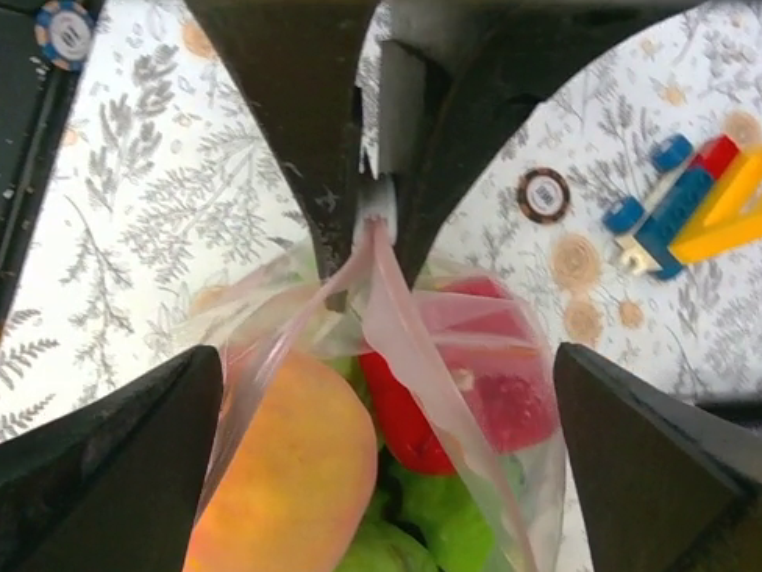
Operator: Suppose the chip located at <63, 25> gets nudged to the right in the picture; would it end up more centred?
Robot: yes
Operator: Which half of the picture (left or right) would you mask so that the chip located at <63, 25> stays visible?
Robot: right
